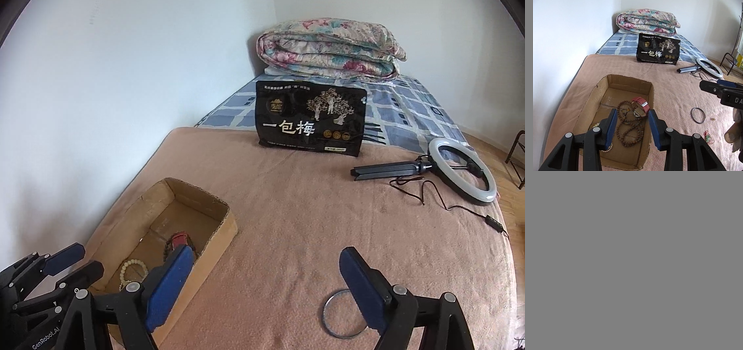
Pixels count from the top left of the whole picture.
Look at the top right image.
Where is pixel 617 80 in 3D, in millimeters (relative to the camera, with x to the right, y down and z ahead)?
(-72, -18, 327)

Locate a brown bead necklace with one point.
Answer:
(630, 129)

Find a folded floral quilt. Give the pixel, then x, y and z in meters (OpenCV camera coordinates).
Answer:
(647, 22), at (0.119, -0.709, 0.902)

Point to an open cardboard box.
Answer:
(651, 95)

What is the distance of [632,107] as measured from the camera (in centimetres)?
29.6

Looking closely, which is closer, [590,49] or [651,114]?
[651,114]

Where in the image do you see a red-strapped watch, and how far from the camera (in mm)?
(641, 105), 236 mm

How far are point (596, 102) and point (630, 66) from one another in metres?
0.262

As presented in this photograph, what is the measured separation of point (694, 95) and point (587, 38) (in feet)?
2.121

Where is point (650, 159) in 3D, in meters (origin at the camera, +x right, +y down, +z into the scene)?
(0.035, 0.193, 0.194)

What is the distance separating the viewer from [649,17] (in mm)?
830

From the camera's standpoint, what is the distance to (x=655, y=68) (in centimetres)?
47.8

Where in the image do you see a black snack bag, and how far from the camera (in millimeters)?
[658,51], 476 millimeters

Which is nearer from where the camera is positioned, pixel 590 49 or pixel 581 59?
pixel 581 59

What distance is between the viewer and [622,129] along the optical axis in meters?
0.244

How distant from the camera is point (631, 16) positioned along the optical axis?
0.830 metres

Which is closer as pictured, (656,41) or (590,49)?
(656,41)

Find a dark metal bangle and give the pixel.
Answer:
(698, 115)

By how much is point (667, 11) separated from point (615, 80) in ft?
4.948

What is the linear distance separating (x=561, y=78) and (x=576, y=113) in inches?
6.61

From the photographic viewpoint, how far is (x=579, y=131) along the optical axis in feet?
0.610

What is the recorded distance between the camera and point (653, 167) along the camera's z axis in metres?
0.176

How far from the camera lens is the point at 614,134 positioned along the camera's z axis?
0.230m
